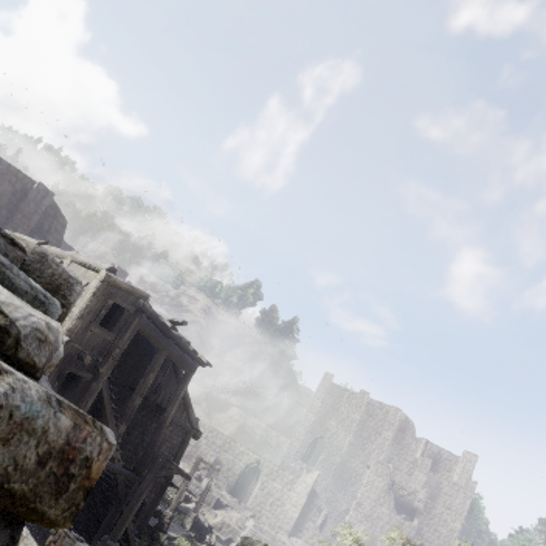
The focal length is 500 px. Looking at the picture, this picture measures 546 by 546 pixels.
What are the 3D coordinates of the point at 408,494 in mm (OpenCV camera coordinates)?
(13250, 22711, 53813)

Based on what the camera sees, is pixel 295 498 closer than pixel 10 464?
No

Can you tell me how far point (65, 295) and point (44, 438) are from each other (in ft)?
8.53

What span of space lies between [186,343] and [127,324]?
252 centimetres

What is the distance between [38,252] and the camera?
3824mm

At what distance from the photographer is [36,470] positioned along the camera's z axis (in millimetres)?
1752

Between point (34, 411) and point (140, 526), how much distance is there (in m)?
25.8

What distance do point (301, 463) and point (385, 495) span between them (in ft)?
38.9

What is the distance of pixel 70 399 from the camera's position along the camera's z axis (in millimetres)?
16195

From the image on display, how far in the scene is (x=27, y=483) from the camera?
173cm

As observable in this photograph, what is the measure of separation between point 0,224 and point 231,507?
99.7 feet

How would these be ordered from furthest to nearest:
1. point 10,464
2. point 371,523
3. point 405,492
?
point 405,492
point 371,523
point 10,464

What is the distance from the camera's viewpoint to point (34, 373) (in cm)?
208

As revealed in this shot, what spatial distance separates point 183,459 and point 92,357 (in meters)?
33.7

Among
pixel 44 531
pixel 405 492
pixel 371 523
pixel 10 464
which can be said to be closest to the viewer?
pixel 10 464

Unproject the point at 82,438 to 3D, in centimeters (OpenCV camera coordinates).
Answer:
(-78, 68, 191)

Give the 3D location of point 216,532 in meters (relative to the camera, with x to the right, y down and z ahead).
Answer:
(-4.64, 20.19, 38.17)

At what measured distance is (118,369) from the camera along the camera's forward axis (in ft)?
67.3

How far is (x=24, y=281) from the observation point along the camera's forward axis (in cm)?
245

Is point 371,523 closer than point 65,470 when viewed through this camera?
No

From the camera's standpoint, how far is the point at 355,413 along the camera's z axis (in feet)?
219

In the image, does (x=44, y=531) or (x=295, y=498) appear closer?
(x=44, y=531)

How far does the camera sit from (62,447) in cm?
184
